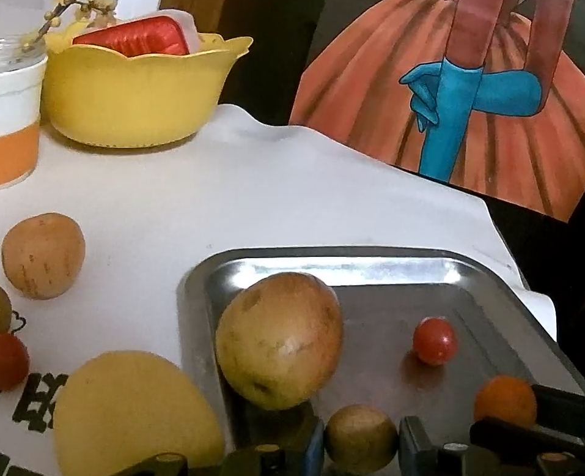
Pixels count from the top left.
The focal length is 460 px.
[request] does pixel (x=233, y=363) sit further than 9 cm away from the lens
[reply] yes
[request] which one is more distant pixel (x=128, y=139) or pixel (x=280, y=369)
[reply] pixel (x=128, y=139)
[request] camera to pixel (x=268, y=397) distance pls
(Unit: cm) A rough figure will do.
[reply] approx. 17 cm
[request] How far from the camera would you say pixel (x=160, y=351) is, in cm? A rough figure will do.
[reply] approx. 20 cm
